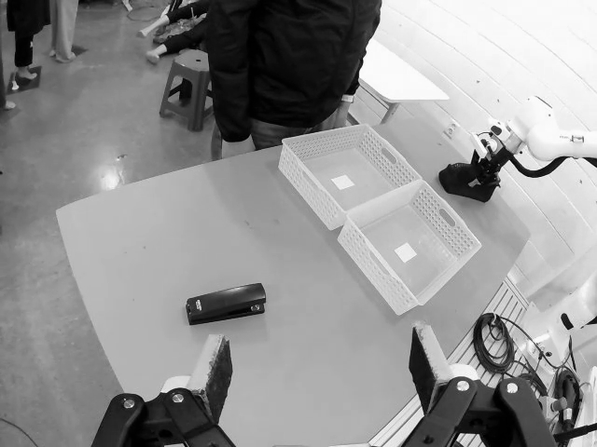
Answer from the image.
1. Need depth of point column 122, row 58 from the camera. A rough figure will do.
226 cm.
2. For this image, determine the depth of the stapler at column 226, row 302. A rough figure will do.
47 cm.
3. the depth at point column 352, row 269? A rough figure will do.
64 cm.
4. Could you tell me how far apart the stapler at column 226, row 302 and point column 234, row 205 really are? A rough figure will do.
22 cm.
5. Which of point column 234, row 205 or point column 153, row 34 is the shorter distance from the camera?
Point column 234, row 205.
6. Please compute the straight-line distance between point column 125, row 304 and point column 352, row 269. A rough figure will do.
41 cm.
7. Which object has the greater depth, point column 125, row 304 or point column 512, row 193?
Point column 512, row 193.
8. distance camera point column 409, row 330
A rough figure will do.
60 cm.
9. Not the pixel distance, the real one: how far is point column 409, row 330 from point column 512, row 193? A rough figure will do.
168 cm.
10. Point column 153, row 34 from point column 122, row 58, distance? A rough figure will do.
55 cm.
